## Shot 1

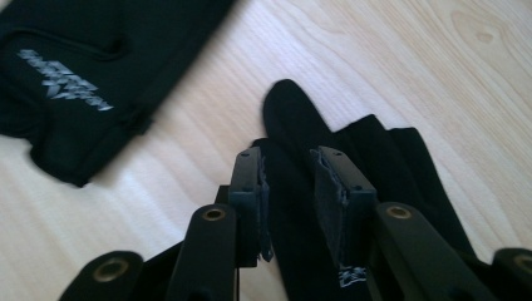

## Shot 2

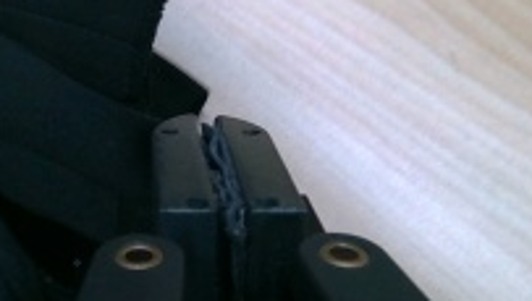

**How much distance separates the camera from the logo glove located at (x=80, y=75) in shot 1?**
13.9 cm

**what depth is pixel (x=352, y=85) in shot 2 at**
20.8 cm

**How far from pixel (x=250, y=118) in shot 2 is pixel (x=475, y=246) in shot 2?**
8.2 cm

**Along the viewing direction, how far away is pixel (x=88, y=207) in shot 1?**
14.5 cm

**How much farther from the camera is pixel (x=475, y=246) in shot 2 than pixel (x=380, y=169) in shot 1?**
5.4 cm

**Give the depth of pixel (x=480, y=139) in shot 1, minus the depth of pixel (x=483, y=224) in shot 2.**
-4.6 cm

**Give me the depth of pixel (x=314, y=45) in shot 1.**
15.6 cm

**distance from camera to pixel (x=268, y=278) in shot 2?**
8.1 cm

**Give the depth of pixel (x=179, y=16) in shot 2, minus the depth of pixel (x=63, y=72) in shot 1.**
6.5 cm

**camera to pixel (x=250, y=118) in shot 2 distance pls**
19.8 cm

